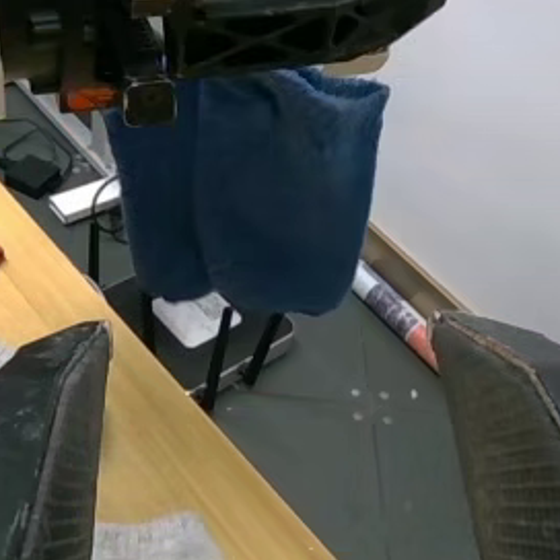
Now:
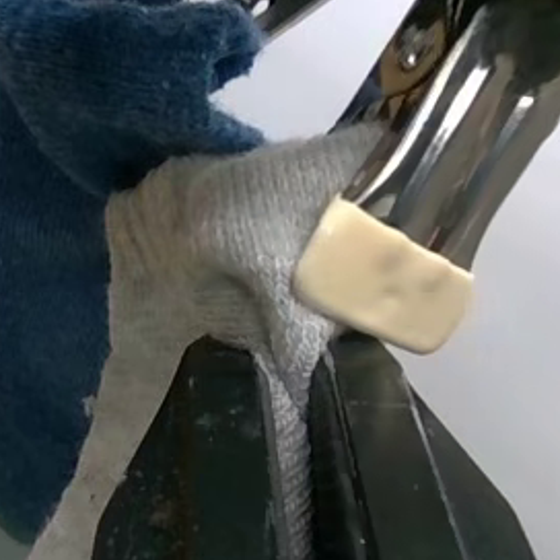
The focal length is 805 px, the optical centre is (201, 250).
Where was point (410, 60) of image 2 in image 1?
moved
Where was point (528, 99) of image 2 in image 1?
moved
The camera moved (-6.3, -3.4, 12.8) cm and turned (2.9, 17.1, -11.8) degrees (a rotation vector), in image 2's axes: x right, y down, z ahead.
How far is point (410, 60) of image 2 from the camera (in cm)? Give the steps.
Match in image 1: it moved, so can't triangulate
Depth by eye ≈ 8.6 cm
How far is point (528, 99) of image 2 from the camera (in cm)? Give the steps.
Match in image 1: it moved, so can't triangulate
Depth by eye ≈ 8.3 cm
